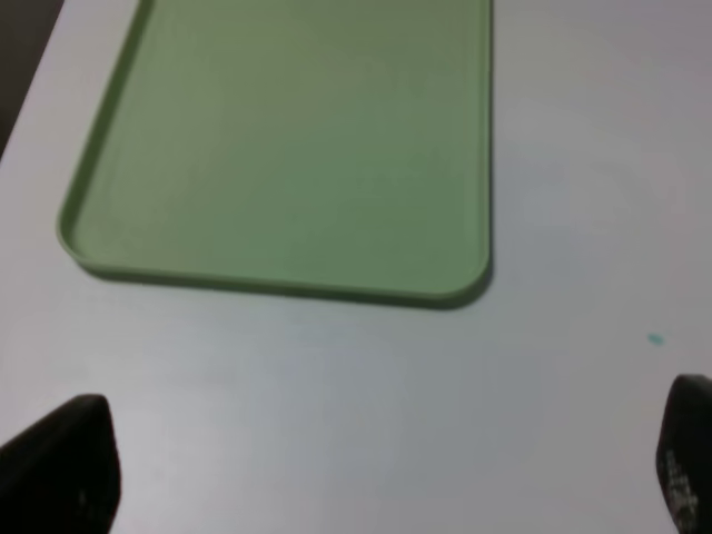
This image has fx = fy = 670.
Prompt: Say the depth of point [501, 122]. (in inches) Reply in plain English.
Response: Looking through the camera, point [501, 122] is about 18.7 in away.

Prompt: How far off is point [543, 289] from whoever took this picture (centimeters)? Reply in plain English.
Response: The distance between the lens and point [543, 289] is 40.8 cm.

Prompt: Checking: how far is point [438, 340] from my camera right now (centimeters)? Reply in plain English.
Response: Measured from the camera, point [438, 340] is 39.3 cm away.

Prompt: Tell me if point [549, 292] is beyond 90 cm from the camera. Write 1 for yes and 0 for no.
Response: 0

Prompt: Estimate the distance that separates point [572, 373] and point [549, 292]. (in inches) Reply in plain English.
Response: Going straight from point [572, 373] to point [549, 292] covers 2.0 in.

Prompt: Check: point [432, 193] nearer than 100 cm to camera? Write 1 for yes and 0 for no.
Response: 1

